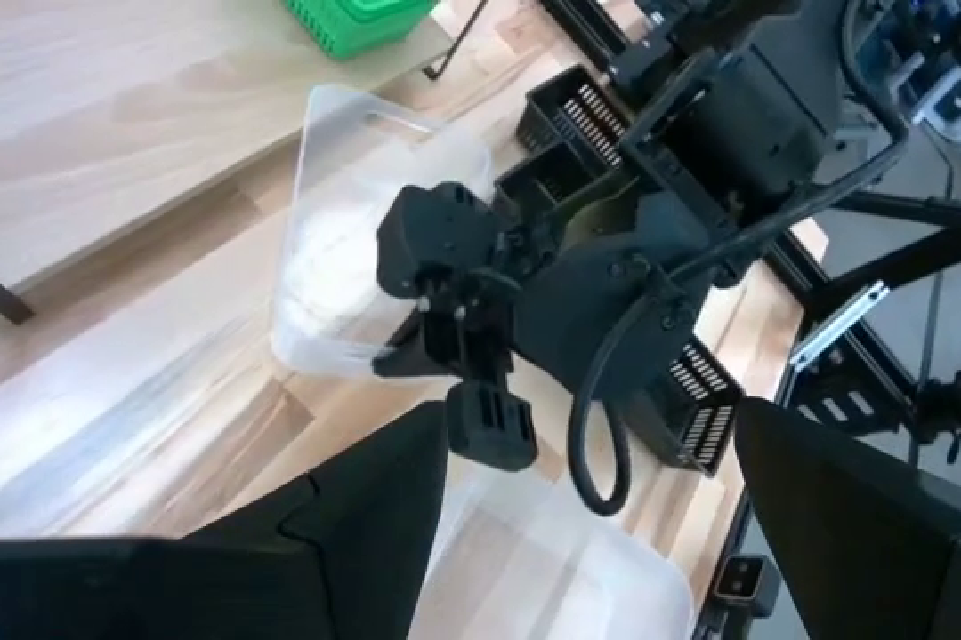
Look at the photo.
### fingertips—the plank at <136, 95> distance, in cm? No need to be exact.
about 40 cm

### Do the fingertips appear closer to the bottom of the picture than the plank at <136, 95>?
yes

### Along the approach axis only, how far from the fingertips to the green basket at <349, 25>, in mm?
about 377 mm

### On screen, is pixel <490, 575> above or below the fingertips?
below

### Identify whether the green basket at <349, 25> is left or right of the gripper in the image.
left

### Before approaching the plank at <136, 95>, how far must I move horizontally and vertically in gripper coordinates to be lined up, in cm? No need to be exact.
27 cm to the left, 7 cm up

